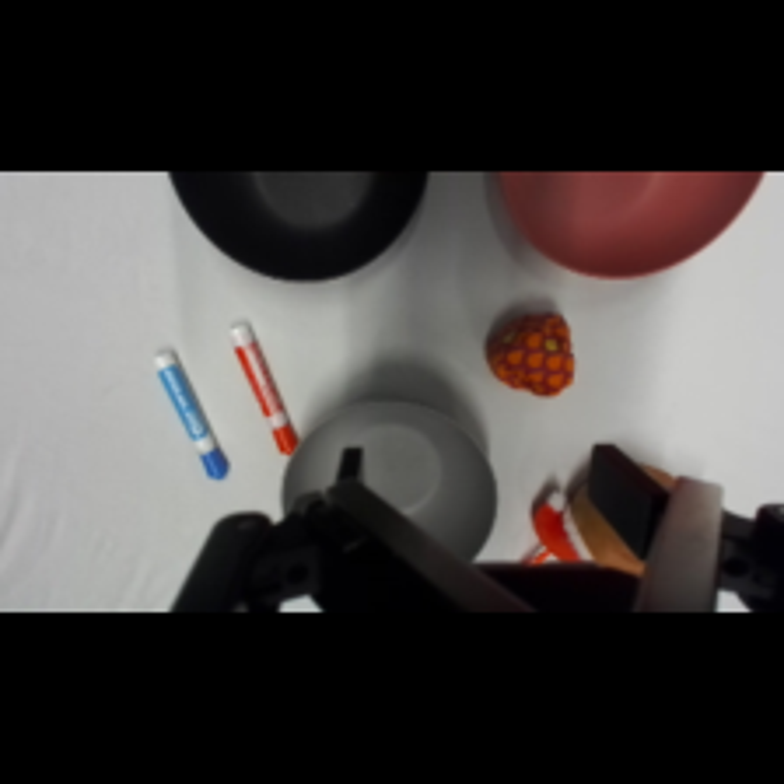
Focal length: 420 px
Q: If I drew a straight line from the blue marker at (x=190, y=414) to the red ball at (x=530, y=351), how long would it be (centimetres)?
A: 28.9 centimetres
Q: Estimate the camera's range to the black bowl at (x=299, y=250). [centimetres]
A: 33.2 centimetres
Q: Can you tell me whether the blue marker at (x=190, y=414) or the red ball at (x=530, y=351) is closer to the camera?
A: the red ball
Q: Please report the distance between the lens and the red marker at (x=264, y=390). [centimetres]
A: 36.4 centimetres
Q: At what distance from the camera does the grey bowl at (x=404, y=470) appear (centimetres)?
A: 39.2 centimetres
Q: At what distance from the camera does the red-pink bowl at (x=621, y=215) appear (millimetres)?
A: 331 millimetres
